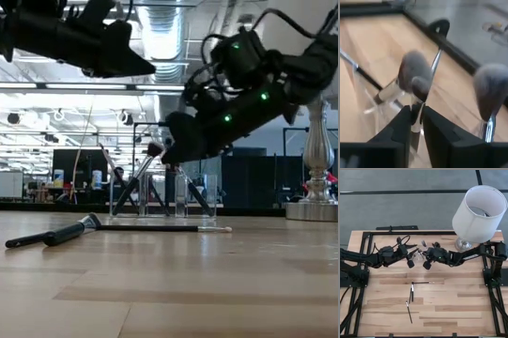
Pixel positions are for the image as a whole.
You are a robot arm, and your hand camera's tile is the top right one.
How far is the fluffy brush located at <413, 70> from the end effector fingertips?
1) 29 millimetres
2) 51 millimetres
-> 1)
